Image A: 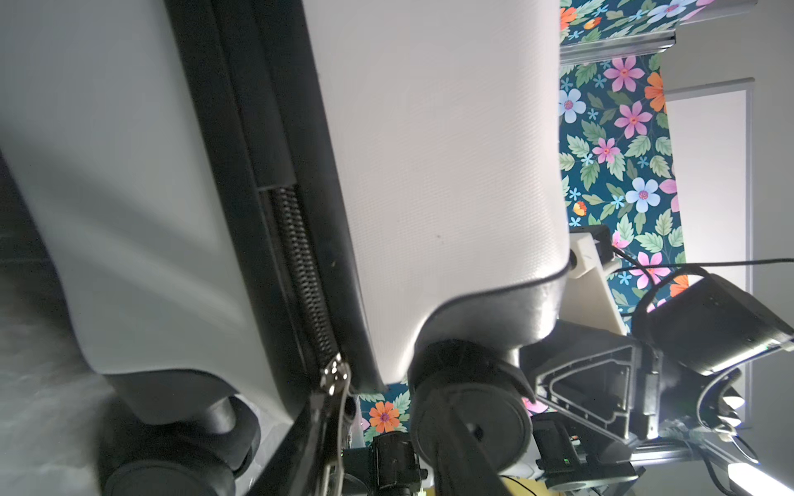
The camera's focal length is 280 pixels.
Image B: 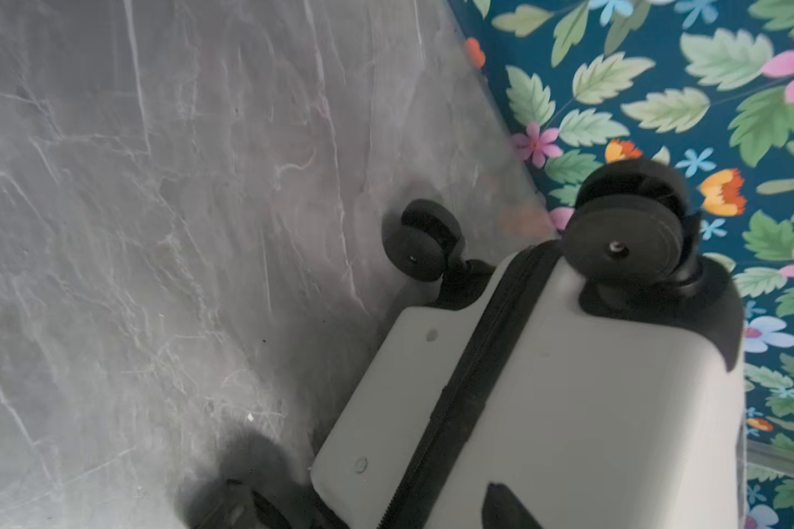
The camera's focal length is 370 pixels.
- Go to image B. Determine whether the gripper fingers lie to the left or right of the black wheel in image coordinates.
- left
